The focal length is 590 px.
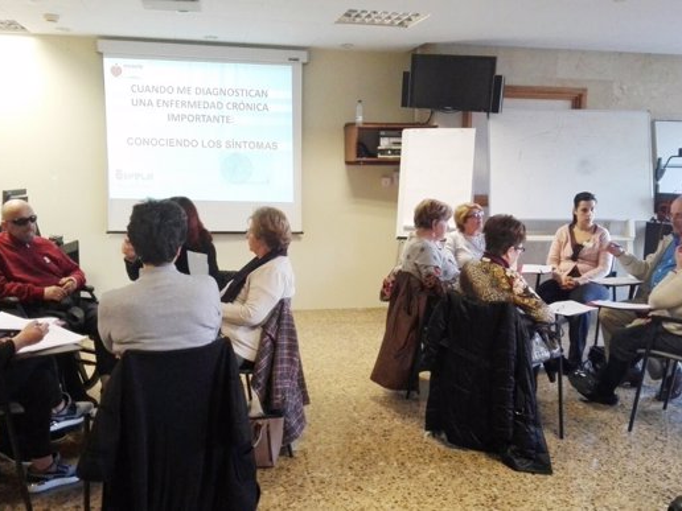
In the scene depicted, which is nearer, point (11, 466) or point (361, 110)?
point (11, 466)

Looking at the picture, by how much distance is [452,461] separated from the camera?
2.74 m

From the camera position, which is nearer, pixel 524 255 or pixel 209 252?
pixel 209 252

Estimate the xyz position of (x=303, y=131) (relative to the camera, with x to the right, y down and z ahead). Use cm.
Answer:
(-36, -118, 558)

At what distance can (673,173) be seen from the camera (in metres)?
5.77

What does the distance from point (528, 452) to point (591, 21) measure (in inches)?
134

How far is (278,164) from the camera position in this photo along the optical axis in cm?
555

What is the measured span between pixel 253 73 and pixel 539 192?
9.37 feet

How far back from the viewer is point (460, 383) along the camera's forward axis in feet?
9.01

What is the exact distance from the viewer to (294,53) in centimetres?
540

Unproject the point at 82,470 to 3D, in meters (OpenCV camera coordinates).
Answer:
(-0.76, 0.63, 1.74)

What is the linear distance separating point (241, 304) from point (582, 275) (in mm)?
2544

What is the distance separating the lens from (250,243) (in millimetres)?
2637

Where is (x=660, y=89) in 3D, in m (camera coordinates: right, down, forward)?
(3.17, -1.65, 5.74)

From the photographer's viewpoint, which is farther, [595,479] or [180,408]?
[595,479]

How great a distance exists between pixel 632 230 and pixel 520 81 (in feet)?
5.86

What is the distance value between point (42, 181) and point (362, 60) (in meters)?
3.10

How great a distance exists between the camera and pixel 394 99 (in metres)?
5.69

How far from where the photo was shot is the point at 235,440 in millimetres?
1817

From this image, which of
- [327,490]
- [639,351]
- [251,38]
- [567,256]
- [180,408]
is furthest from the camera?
[251,38]

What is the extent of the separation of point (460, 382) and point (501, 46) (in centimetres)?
374

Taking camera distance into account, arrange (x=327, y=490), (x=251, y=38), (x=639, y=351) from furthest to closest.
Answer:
(x=251, y=38) > (x=639, y=351) > (x=327, y=490)

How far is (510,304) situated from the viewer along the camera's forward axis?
260 centimetres
